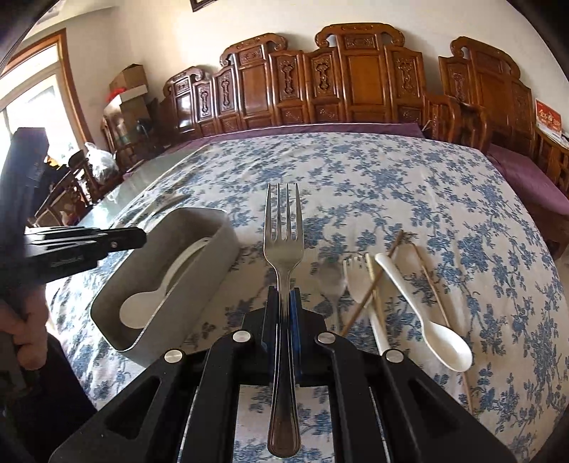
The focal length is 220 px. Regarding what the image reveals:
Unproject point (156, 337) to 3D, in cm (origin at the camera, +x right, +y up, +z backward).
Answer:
(-11.8, -9.0, -16.5)

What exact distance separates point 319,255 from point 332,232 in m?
0.043

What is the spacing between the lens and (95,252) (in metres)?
0.114

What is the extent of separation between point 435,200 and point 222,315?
35.2 cm

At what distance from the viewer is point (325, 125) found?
1083 mm

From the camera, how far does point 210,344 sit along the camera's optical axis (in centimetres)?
19.5

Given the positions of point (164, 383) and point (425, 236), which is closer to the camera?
point (164, 383)

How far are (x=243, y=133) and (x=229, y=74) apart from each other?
1.680 ft

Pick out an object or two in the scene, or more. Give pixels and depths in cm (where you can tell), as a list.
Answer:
- blue floral cloth [391,185]: 34.0 cm
- wood-framed window [32,93]
- cream wall [149,32]
- fork [284,251]: 14.5 cm

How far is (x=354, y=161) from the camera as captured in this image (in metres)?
0.430

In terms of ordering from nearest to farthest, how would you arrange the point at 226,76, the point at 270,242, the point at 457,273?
the point at 270,242 → the point at 457,273 → the point at 226,76

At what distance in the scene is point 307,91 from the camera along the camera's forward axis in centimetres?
108.8

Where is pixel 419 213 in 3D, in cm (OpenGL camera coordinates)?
(19.9, 3.9, -27.6)

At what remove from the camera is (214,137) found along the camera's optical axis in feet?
4.607

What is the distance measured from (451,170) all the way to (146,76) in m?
2.512

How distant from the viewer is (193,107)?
57.02 inches

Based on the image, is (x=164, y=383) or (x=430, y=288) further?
(x=430, y=288)

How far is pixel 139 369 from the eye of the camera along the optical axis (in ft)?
0.577
